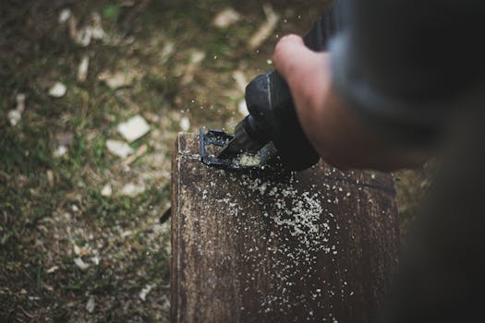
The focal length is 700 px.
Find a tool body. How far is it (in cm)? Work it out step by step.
Pixel: (269, 119)
Endpoints: (236, 169), (333, 5)
Size in the image = sqrt((333 - 236)^2 + (169 - 5)^2) = 191 px
Actual size: about 19.2 cm
Distance = focal length * actual size / size in the image = 700 * 19.2 / 191 = 70.4 cm
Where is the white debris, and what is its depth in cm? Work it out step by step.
Pixel: (264, 28)
Endpoints: (252, 49), (273, 10)
Size in the image = sqrt((273 - 252)^2 + (49 - 10)^2) = 44 px
Actual size: about 8.7 cm
Distance = focal length * actual size / size in the image = 700 * 8.7 / 44 = 138.4 cm
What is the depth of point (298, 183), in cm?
81.6
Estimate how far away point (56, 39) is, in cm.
124.6
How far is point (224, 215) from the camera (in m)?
0.78
